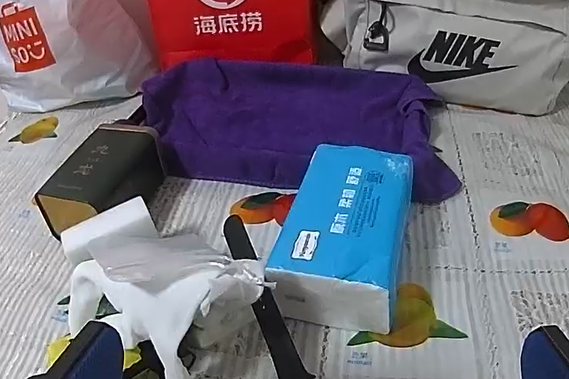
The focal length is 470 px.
More than 13 cm wide: is that true of the blue tissue pack at pixel (343, 233)? Return a boolean.
Answer: false
What distance is the blue tissue pack at pixel (343, 233) from the camera at (centimeters)?
Answer: 33.6
